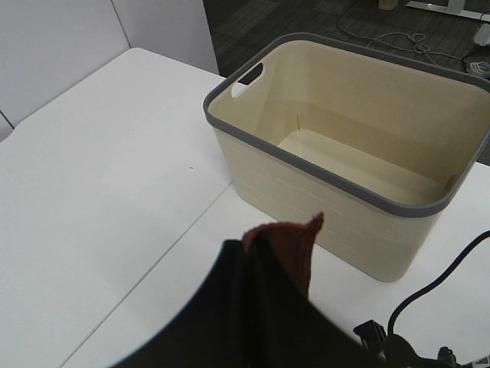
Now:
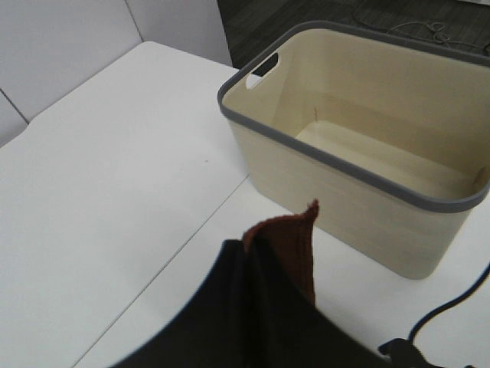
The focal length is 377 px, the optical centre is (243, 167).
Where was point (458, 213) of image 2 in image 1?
[428, 217]
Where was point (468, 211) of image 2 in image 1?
[436, 215]
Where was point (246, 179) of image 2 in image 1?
[230, 185]
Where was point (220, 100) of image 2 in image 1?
[206, 108]
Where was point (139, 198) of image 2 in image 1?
[125, 202]
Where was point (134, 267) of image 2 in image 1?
[119, 270]
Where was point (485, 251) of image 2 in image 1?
[455, 255]
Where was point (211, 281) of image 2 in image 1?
on the gripper
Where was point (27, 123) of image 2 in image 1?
[12, 127]
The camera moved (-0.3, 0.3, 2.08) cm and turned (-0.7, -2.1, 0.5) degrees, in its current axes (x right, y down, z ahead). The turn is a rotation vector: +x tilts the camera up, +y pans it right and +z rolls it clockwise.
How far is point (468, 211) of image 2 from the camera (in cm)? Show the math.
In image 1: (436, 215)
Lens distortion: small
With the camera's turn undone = (436, 215) rotated by (0.7, 2.1, -0.5) degrees = (454, 209)
Shift in x = 454 − 468 = -14 px
Pixels from centre = 454 − 243 = 211 px
Depth = (focal length × move right − pixels from centre × move ahead) / shift = (377 × (-0.3) − 211 × 2.08) / (-14) = (-113.1 − 438.88) / (-14) = -551.98 / (-14) = 39.4 cm
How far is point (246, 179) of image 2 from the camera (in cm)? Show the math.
In image 1: (230, 185)
Lens distortion: small
With the camera's turn undone = (230, 185) rotated by (0.7, 2.1, -0.5) degrees = (244, 180)
Shift in x = 244 − 246 = -2 px, too small to triangulate
Depth ≈ 70.2 cm
